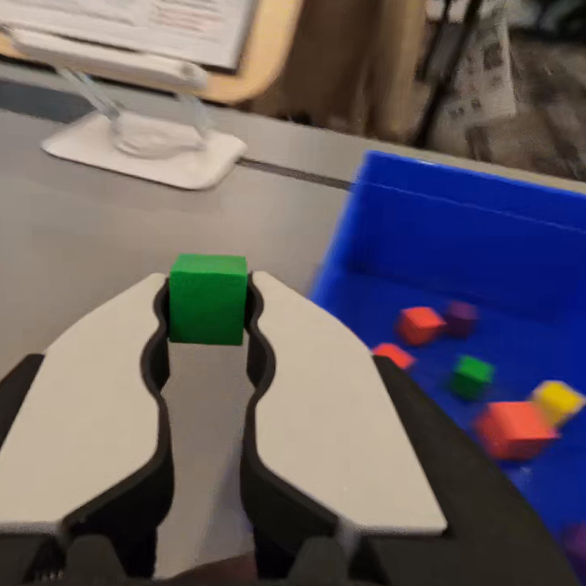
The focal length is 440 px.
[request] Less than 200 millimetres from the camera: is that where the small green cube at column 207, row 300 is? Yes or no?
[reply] Yes
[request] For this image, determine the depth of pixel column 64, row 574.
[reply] ~54 millimetres
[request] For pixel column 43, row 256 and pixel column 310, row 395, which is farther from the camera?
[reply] Pixel column 43, row 256
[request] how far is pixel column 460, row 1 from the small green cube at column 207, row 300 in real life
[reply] ~4993 millimetres
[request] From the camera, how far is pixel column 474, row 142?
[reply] ~2919 millimetres
